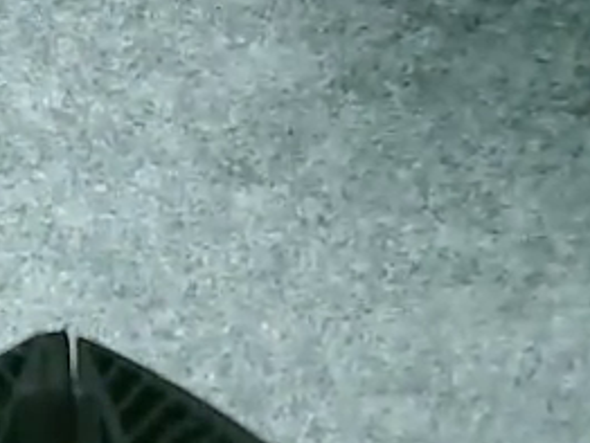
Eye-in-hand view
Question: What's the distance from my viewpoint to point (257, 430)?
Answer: 230 mm.

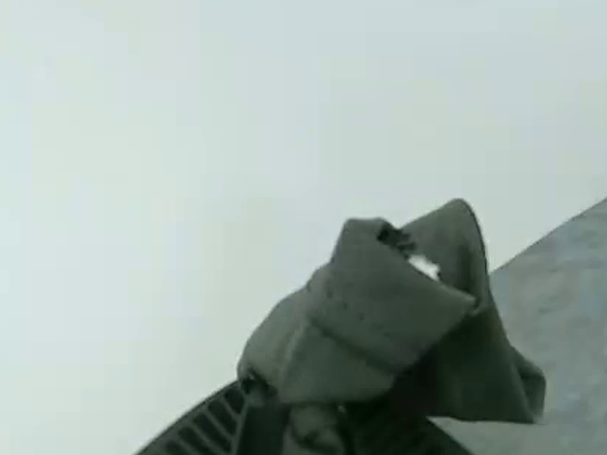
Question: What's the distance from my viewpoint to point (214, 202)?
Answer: 474 mm.

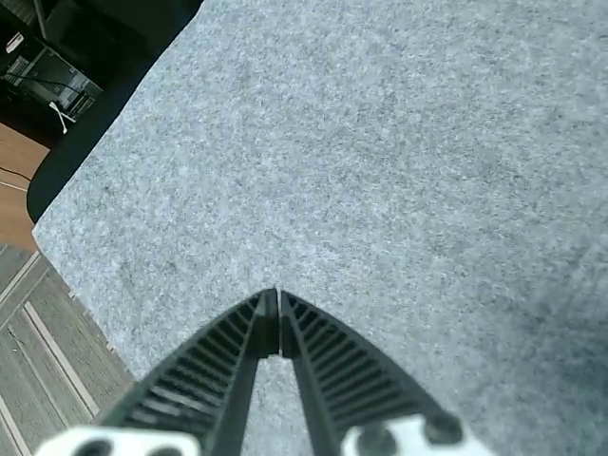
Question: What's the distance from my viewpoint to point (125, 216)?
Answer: 361 mm.

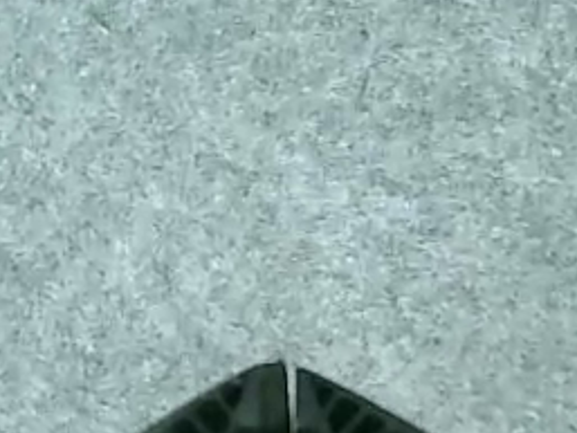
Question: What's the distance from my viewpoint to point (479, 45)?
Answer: 230 mm.

